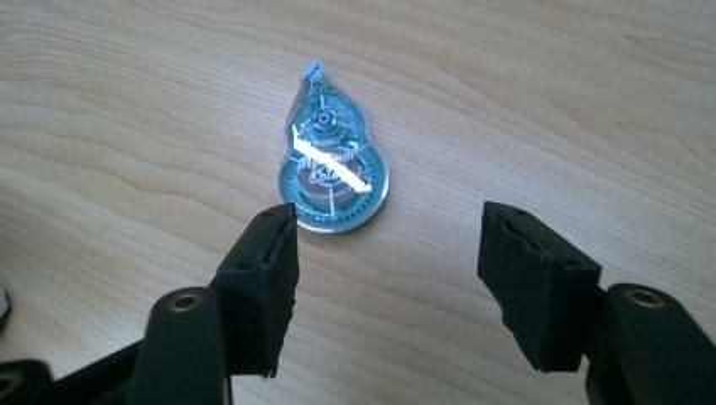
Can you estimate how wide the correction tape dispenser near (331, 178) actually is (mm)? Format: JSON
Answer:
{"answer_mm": 46}
